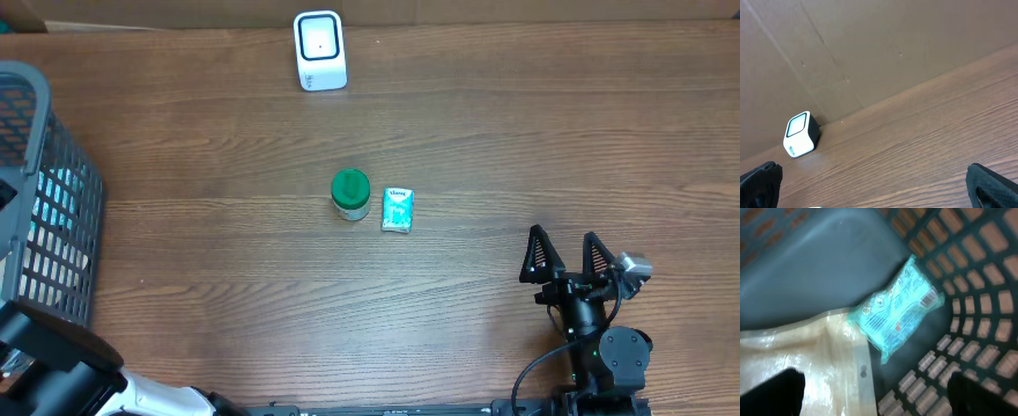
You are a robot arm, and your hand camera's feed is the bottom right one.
Which way must you shift to be aligned with the small teal foil-wrapped packet at pixel (898, 306): left or right? Answer in JSON. -> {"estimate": "right"}
distance from camera to the grey plastic lattice basket at pixel (989, 277), in inches? Answer in JSON. -> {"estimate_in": 7.2}
Does reaching the grey plastic lattice basket at pixel (989, 277) mean moving the hand left or right? Answer in JSON. -> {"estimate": "right"}
What advance is still needed to bring the fingertips level with the small teal foil-wrapped packet at pixel (898, 306), in inches? Answer in JSON. -> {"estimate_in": 5.5}
